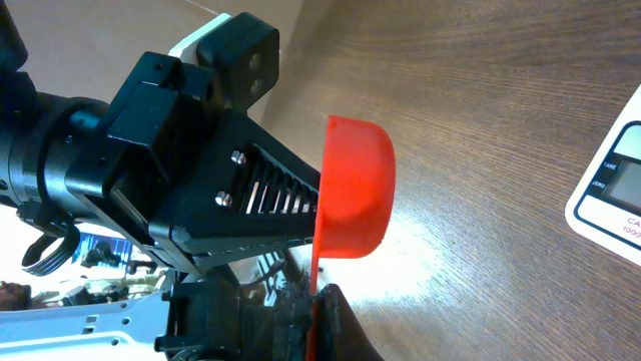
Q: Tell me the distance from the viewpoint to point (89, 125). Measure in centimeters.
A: 13.4 cm
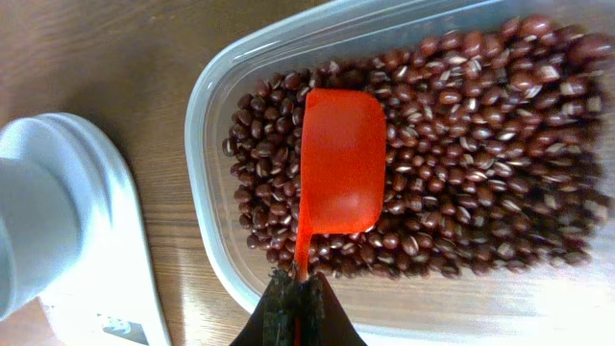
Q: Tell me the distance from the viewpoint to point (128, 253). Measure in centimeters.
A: 24.3 cm
